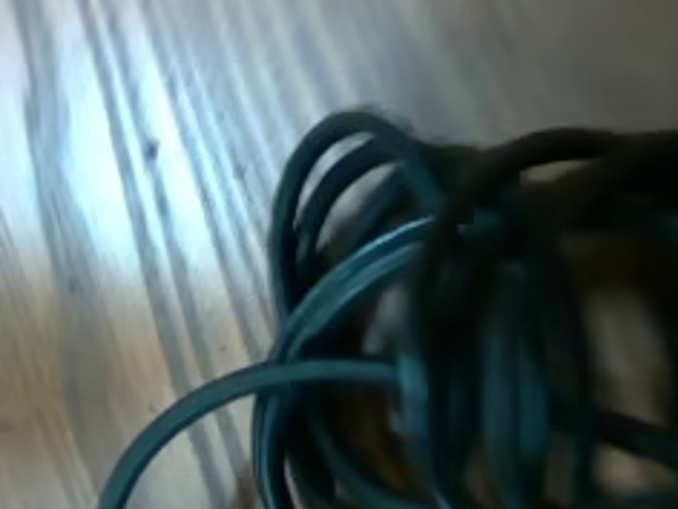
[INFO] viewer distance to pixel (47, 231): 9.8 inches
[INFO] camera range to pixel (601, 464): 6.9 inches
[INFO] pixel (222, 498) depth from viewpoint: 8.4 inches
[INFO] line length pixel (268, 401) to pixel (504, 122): 3.0 inches
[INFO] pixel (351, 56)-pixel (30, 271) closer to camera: pixel (351, 56)
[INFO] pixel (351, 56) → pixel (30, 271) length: 4.1 inches
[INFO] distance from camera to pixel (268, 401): 7.5 inches
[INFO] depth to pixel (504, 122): 7.7 inches
